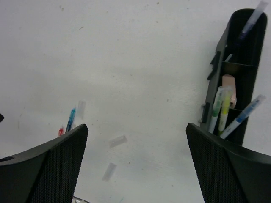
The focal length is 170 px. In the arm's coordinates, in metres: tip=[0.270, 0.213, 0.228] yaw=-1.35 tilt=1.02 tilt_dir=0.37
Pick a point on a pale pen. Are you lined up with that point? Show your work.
Pale pen: pixel (254, 17)
Where the gripper would land if lowered vertically: (162, 124)
Gap right in the picture ≈ 0.149 m
Gap up in the picture ≈ 0.158 m
Picture right, in the arm's axes = (cos(yaw), sin(yaw)) = (cos(-1.35), sin(-1.35)) = (0.219, -0.976)
Picture up, in the arm's axes = (-sin(yaw), cos(yaw)) = (0.976, 0.219)
Move = gap right · picture right + gap up · picture up = 0.149 · (0.219, -0.976) + 0.158 · (0.976, 0.219) = (0.187, -0.111) m
New position = tip + move = (0.270, 0.213) + (0.187, -0.111) = (0.457, 0.102) m
Length of the move = √(0.187² + (-0.111)²) = 0.217 m
Lined up (within 0.02 m)? 0.217 ≥ 0.02, so no
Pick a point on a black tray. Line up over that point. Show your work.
Black tray: pixel (243, 50)
Where the gripper would land if lowered vertically: (162, 124)
Gap right in the picture ≈ 0.148 m
Gap up in the picture ≈ 0.127 m
Picture right, in the arm's axes = (cos(yaw), sin(yaw)) = (cos(-1.35), sin(-1.35)) = (0.219, -0.976)
Picture up, in the arm's axes = (-sin(yaw), cos(yaw)) = (0.976, 0.219)
Move = gap right · picture right + gap up · picture up = 0.148 · (0.219, -0.976) + 0.127 · (0.976, 0.219) = (0.156, -0.117) m
New position = tip + move = (0.270, 0.213) + (0.156, -0.117) = (0.426, 0.096) m
Length of the move = √(0.156² + (-0.117)²) = 0.195 m
Lined up already (within 0.02 m)? 0.195 ≥ 0.02, so no
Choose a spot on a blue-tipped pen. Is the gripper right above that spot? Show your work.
Blue-tipped pen: pixel (246, 114)
Where the gripper would land if lowered vertically: (162, 124)
Gap right in the picture ≈ 0.128 m
Gap up in the picture ≈ 0.013 m
Picture right, in the arm's axes = (cos(yaw), sin(yaw)) = (cos(-1.35), sin(-1.35)) = (0.219, -0.976)
Picture up, in the arm's axes = (-sin(yaw), cos(yaw)) = (0.976, 0.219)
Move = gap right · picture right + gap up · picture up = 0.128 · (0.219, -0.976) + 0.013 · (0.976, 0.219) = (0.041, -0.122) m
New position = tip + move = (0.270, 0.213) + (0.041, -0.122) = (0.311, 0.091) m
Length of the move = √(0.041² + (-0.122)²) = 0.129 m
Lined up (within 0.02 m)? 0.129 ≥ 0.02, so no
